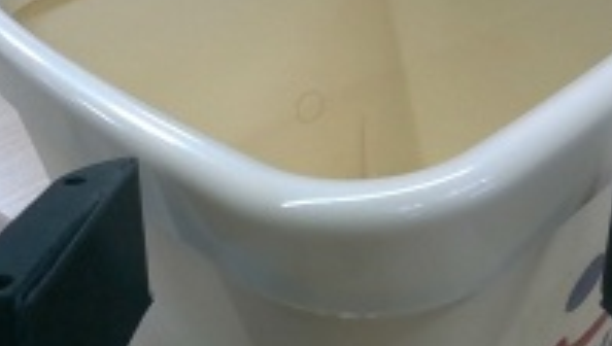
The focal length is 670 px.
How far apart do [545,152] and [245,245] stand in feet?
0.127

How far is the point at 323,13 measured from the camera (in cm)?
25.4

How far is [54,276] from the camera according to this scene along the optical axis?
2.80 inches

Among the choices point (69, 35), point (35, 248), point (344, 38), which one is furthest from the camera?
point (344, 38)

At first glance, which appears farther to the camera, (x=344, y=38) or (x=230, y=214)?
(x=344, y=38)

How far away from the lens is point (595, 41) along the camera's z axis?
0.204m

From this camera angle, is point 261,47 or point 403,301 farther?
point 261,47

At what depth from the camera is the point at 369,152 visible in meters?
0.294

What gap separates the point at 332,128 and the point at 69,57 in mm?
118

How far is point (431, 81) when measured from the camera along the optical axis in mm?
266

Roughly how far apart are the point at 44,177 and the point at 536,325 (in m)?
0.293

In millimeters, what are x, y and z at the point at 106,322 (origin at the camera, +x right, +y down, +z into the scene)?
(-25, 19, 85)

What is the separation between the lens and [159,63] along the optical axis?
21.6 centimetres

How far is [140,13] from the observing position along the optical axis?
0.675 ft

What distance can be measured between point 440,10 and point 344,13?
0.037 m

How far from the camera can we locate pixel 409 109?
0.921 feet

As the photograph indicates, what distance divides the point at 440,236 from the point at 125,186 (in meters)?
0.042

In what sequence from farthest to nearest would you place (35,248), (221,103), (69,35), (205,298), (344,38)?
(344,38), (221,103), (69,35), (205,298), (35,248)

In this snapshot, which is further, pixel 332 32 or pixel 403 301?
pixel 332 32

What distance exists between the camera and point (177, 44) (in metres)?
0.219

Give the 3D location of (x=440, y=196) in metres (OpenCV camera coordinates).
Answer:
(0.015, 0.003, 0.076)

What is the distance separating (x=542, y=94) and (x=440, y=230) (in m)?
0.170

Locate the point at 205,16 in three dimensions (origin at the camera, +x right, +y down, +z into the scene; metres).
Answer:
(-0.033, -0.052, 0.222)
